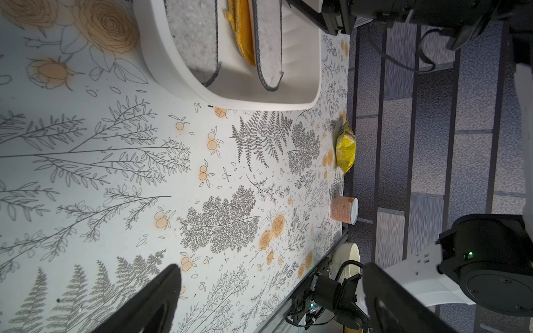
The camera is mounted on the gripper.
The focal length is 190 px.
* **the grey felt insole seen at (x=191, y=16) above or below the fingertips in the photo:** above
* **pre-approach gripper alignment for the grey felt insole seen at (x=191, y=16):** left: 7.1 cm; up: 12.4 cm
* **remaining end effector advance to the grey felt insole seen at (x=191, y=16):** 14.7 cm
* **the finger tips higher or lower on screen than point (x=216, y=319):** higher
